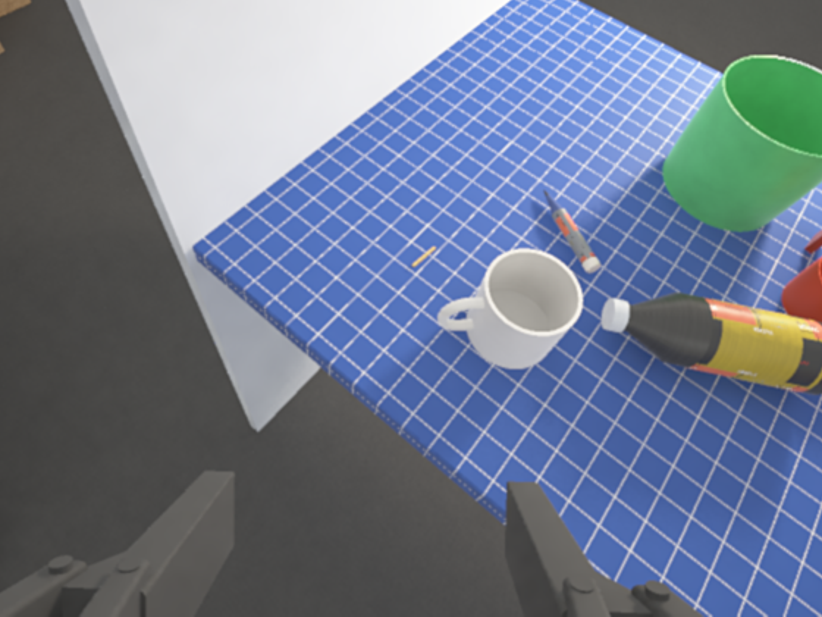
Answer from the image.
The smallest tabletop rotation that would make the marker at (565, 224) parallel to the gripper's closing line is 68°.
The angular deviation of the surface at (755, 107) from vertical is 2°.
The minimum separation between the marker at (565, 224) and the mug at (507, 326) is 6.8 cm.
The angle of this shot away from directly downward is 28°.
